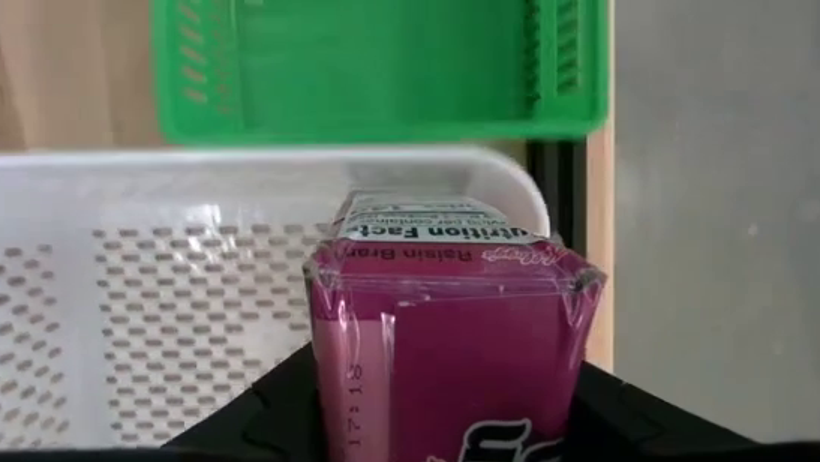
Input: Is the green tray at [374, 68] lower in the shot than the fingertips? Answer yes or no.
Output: No
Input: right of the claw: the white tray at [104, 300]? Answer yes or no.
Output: No
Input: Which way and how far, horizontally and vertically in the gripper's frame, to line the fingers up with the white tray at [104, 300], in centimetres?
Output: Left by 13.8 centimeters, then down by 3.4 centimeters
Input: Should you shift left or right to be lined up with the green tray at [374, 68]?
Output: Left
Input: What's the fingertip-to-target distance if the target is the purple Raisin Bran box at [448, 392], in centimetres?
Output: About 4.1 centimeters
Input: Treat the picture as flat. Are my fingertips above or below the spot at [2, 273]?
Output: Below
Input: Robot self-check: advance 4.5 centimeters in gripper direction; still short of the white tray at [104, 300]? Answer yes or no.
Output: Yes
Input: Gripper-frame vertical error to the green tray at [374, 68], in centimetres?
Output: Up by 6.3 centimeters
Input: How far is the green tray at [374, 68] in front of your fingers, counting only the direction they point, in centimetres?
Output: About 13.6 centimeters
